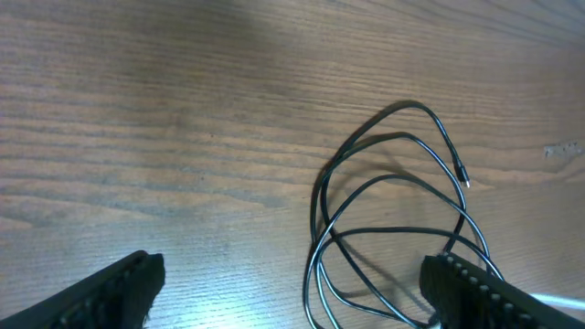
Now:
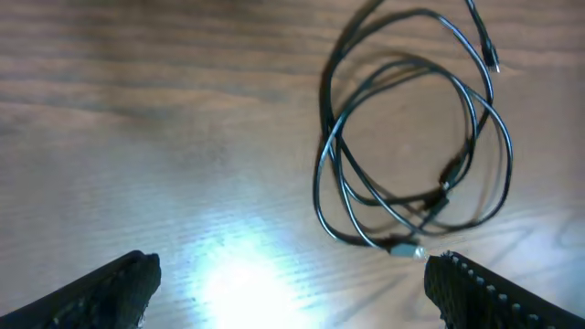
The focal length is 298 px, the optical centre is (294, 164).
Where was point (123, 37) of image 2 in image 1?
[158, 149]
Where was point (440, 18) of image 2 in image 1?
[417, 141]
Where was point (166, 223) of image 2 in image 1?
[166, 313]
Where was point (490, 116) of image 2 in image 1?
[466, 220]
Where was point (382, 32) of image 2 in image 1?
[369, 150]
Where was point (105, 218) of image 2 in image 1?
hidden
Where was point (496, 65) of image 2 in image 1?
[467, 181]
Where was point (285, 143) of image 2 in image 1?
[282, 242]
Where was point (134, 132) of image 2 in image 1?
[152, 228]
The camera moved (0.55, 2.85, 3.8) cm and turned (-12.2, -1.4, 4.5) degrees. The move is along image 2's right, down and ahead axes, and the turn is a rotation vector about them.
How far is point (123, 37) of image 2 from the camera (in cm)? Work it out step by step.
Match in image 1: (158, 149)
Lens distortion: small
With the camera's turn undone = (158, 149) rotated by (12.2, 1.4, -4.5) degrees = (159, 95)
Shift in y = 95 - 37 = 58 px
Pixels from centre = 95 - 164 = -69 px
Depth = (focal length * move down - pixels from centre * move ahead) / shift = (298 * 2.85 - (-69) * 3.8) / 58 = (849.3 - (-262.2)) / 58 = 1111.5 / 58 = 19.2 cm
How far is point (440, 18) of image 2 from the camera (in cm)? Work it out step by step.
Match in image 1: (417, 141)
Lens distortion: small
With the camera's turn undone = (417, 141) rotated by (12.2, 1.4, -4.5) degrees = (426, 64)
Shift in y = 64 - 18 = 46 px
Pixels from centre = 64 - 164 = -100 px
Depth = (focal length * move down - pixels from centre * move ahead) / shift = (298 * 2.85 - (-100) * 3.8) / 46 = (849.3 - (-380)) / 46 = 1229.3 / 46 = 26.7 cm
